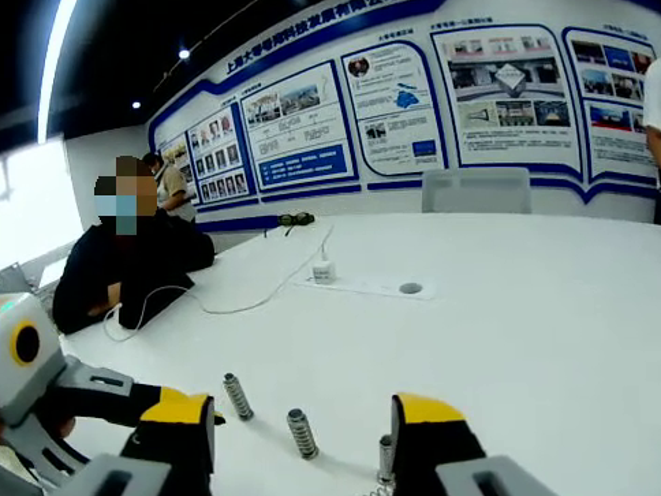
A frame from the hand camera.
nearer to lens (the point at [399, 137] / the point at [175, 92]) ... point at [399, 137]
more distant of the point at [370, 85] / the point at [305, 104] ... point at [305, 104]
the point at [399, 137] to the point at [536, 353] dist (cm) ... 205
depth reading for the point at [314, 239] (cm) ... 89
